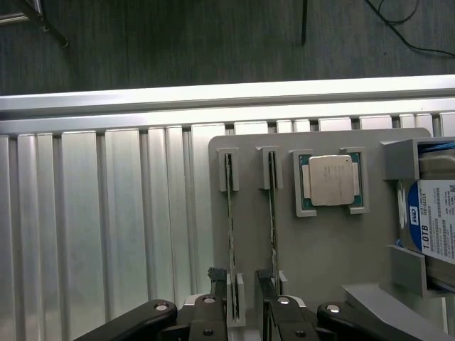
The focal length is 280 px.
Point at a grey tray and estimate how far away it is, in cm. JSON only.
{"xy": [326, 249], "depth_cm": 25.1}
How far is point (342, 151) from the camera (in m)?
0.25
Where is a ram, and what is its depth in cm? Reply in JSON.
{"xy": [229, 212], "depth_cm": 23.6}
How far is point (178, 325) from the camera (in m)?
0.10
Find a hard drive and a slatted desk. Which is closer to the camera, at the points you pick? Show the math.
Hard drive: pixel (434, 220), depth ≈ 20.7 cm
Slatted desk: pixel (106, 228), depth ≈ 25.6 cm
Comparison: 20.7 < 25.6
Answer: hard drive
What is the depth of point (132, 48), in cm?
110.8
